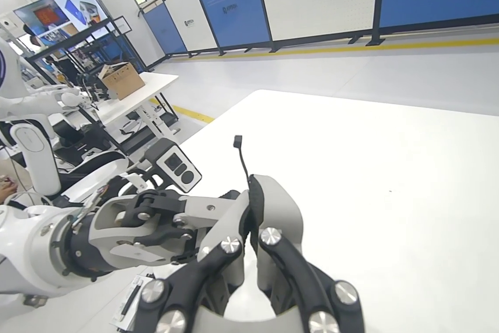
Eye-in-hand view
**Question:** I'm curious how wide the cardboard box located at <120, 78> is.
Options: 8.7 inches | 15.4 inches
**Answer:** 8.7 inches

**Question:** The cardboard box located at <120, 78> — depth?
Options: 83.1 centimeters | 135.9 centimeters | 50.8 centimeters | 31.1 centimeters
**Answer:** 135.9 centimeters

